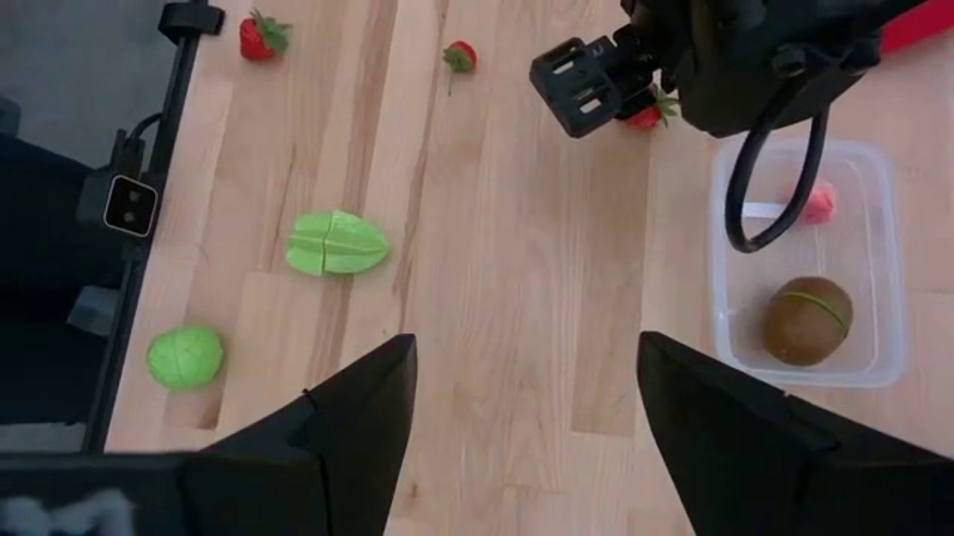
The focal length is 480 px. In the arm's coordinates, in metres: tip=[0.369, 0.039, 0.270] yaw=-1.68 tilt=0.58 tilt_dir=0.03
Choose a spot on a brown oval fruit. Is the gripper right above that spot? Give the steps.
Brown oval fruit: pixel (807, 326)
Going straight down, the gripper lands at: (521, 368)
Gap right in the picture ≈ 0.193 m
Gap up in the picture ≈ 0.027 m
Picture right, in the arm's axes = (cos(yaw), sin(yaw)) = (cos(-1.68), sin(-1.68)) = (-0.109, -0.994)
Picture up, in the arm's axes = (-sin(yaw), cos(yaw)) = (0.994, -0.109)
Move = gap right * picture right + gap up * picture up = 0.193 * (-0.109, -0.994) + 0.027 * (0.994, -0.109) = (0.006, -0.195) m
New position = tip + move = (0.369, 0.039) + (0.006, -0.195) = (0.375, -0.156) m
Distance to move = sqrt(0.006^2 + (-0.195)^2) = 0.195 m
Lined up (within 0.02 m)? 0.195 >= 0.02, so no
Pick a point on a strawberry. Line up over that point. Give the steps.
Strawberry: pixel (263, 32)
Going straight down, the gripper lands at: (521, 368)
Gap right in the picture ≈ -0.218 m
Gap up in the picture ≈ 0.284 m
Picture right, in the arm's axes = (cos(yaw), sin(yaw)) = (cos(-1.68), sin(-1.68)) = (-0.109, -0.994)
Picture up, in the arm's axes = (-sin(yaw), cos(yaw)) = (0.994, -0.109)
Move = gap right * picture right + gap up * picture up = -0.218 * (-0.109, -0.994) + 0.284 * (0.994, -0.109) = (0.306, 0.186) m
New position = tip + move = (0.369, 0.039) + (0.306, 0.186) = (0.675, 0.225) m
Distance to move = sqrt(0.306^2 + 0.186^2) = 0.358 m
Lined up already (within 0.02 m)? 0.358 >= 0.02, so no
